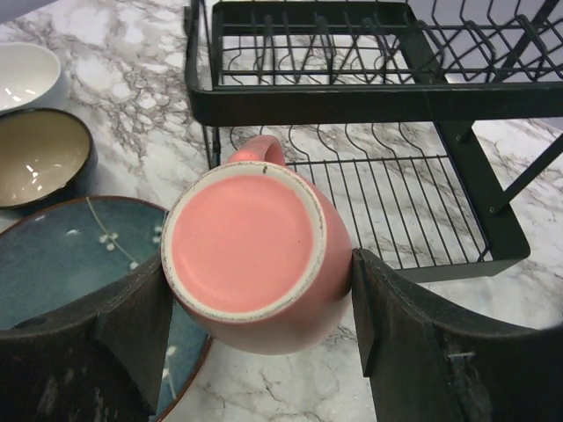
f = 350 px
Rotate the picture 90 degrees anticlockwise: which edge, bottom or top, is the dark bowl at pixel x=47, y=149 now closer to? bottom
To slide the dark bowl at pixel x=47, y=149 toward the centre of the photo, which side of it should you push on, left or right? left
